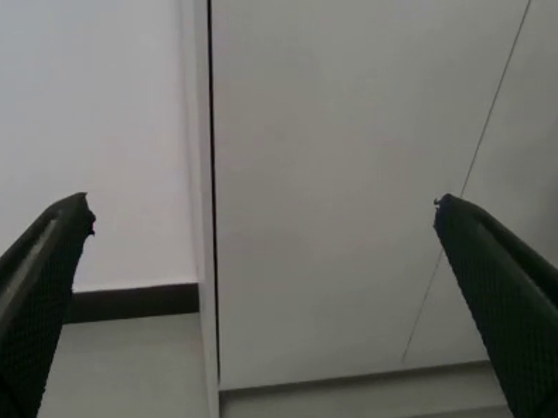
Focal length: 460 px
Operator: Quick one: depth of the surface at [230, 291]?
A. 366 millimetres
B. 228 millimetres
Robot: A.
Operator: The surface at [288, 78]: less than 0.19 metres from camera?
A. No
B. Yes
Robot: A.
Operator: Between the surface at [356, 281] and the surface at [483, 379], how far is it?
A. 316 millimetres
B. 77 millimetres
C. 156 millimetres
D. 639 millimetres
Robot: A.
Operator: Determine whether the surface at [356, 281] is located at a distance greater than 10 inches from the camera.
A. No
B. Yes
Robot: B.
